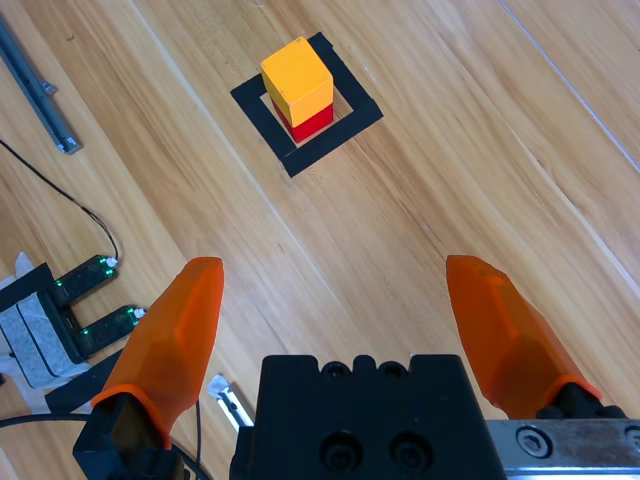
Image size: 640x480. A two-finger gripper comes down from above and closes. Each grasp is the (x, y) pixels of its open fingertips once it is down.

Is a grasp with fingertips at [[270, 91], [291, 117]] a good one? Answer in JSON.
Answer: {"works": false, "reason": "too_narrow"}

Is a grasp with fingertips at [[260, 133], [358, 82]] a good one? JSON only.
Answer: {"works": true}

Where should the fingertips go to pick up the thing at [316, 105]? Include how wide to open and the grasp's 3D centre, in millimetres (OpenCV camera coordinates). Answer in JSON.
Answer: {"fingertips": [[250, 83], [348, 100]], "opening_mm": 80, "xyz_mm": [-16, -124, 310]}

